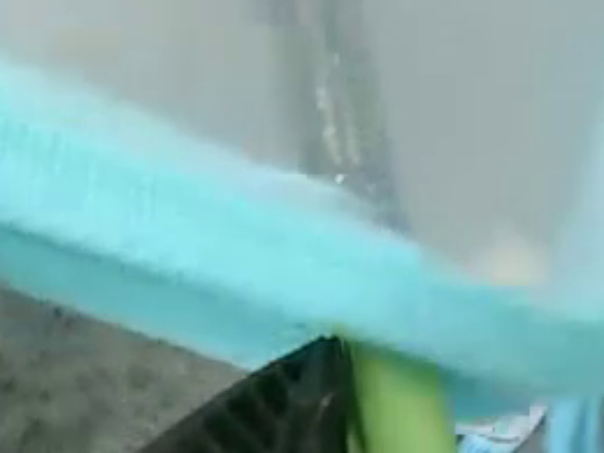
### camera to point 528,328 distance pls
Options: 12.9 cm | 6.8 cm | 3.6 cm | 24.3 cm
12.9 cm

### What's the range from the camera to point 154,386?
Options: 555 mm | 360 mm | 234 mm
234 mm

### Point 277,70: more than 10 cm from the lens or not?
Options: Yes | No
Yes

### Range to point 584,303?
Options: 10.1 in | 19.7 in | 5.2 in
5.2 in

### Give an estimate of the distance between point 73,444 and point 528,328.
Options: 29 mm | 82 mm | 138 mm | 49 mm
138 mm

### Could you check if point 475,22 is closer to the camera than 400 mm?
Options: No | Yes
Yes

